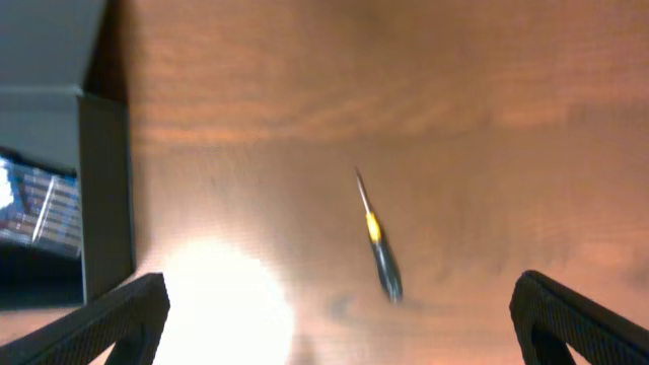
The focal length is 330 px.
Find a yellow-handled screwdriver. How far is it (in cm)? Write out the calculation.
Position in the image: (386, 263)
Edge pixels: (356, 169), (397, 301)
Apparent span = √((397 − 356)² + (301 − 169)²) = 138 px
Physical span ≈ 16.0 cm
Depth = focal length × physical span / apparent span = 330 × 16.0 / 138 = 38.3 cm
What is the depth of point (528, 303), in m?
0.086
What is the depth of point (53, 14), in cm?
30.0
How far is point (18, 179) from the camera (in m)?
0.333
